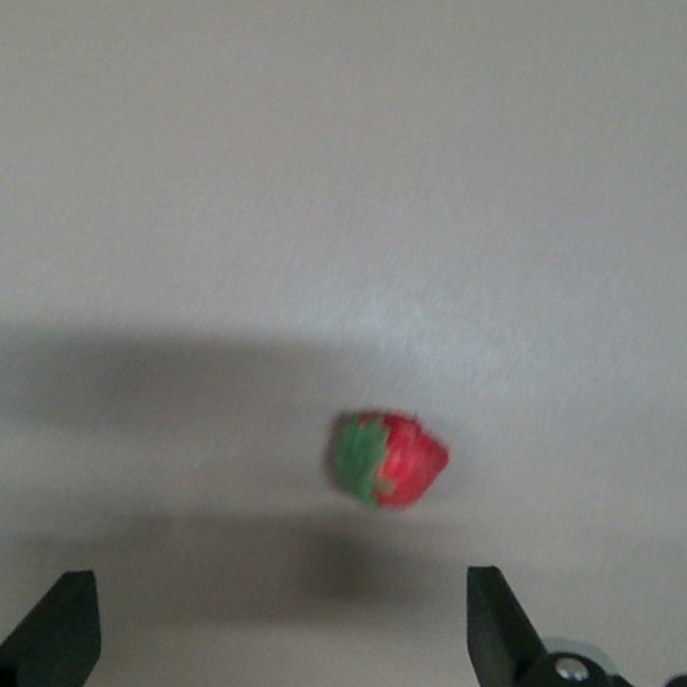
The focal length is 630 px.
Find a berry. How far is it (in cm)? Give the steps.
Location: (387, 458)
Endpoints: (352, 494), (411, 418)
Apparent size = √((411 − 352)² + (494 − 418)²) = 96 px
True size ≈ 2.9 cm
Depth = focal length × true size ÷ apparent size = 630 × 2.9 ÷ 96 = 19.0 cm
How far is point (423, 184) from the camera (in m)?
0.217
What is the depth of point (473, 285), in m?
0.217
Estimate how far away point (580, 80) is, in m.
0.220
